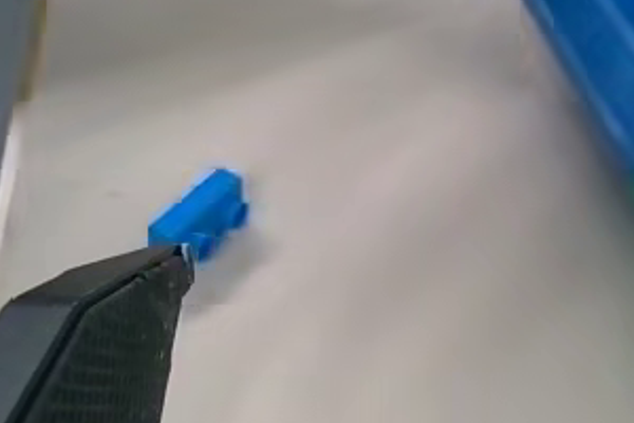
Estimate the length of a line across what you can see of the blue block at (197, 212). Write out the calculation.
Actual size ≈ 1.8 cm
Edges: (182, 195), (222, 241)
Apparent size = √((222 - 182)² + (241 - 195)²) = 61 px
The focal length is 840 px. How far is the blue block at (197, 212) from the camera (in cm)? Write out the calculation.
Distance from the camera = focal length · actual size / apparent size = 840 · 1.8 / 61 = 24.8 cm
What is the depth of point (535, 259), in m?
0.260
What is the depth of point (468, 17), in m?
0.362
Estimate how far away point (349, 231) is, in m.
0.262
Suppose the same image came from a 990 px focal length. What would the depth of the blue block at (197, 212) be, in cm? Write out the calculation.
Distance from the camera = focal length · actual size / apparent size = 990 · 1.8 / 61 = 29.2 cm
